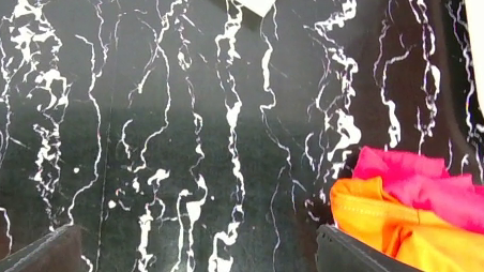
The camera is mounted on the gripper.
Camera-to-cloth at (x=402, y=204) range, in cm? In camera coordinates, the cloth at (x=402, y=204) has a depth of 35.8 cm.
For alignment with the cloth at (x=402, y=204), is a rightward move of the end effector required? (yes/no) Yes
